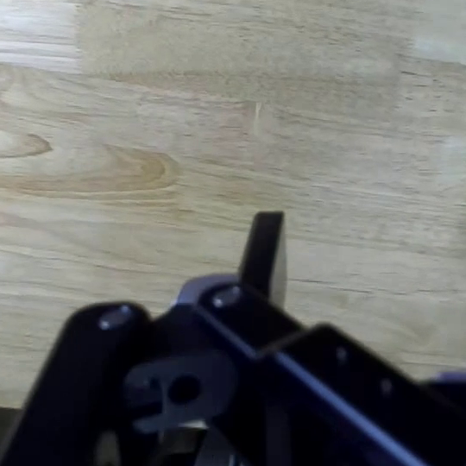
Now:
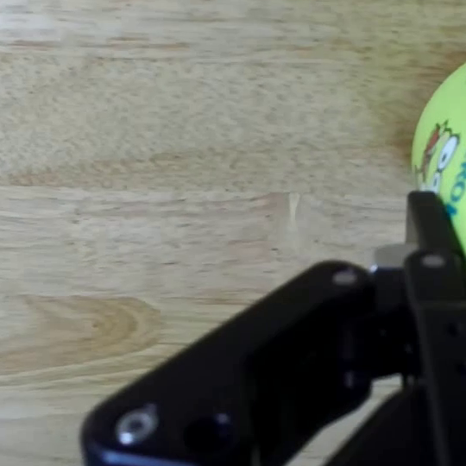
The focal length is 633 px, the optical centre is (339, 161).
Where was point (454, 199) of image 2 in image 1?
moved
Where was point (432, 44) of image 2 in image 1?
[335, 27]
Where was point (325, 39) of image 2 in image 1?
[280, 19]
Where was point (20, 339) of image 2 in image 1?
[100, 171]
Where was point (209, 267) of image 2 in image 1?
[208, 140]
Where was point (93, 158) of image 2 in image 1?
[154, 70]
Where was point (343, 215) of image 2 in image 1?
[284, 118]
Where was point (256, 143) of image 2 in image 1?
[240, 71]
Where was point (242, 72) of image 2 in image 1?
[236, 32]
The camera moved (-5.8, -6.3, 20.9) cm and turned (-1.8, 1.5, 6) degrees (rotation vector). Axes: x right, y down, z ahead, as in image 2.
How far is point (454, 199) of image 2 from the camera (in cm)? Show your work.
Same point in image 1: it moved, so can't triangulate
Depth by eye ≈ 15.9 cm
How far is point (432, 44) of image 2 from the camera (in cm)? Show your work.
Same point in image 1: (335, 27)
Lens distortion: small
With the camera's turn undone = (335, 27) rotated by (1.8, -1.5, -6) degrees = (303, 8)
Disparity in x = 303 - 432 = -129 px
Pixels from centre = 303 - 339 = -36 px
Depth = (focal length × move right - pixels from centre × move ahead) / disparity = (633 × (-5.8) - (-36) × 20.9) / (-129) = (-3671.4 - (-752.4)) / (-129) = -2919 / (-129) = 22.6 cm
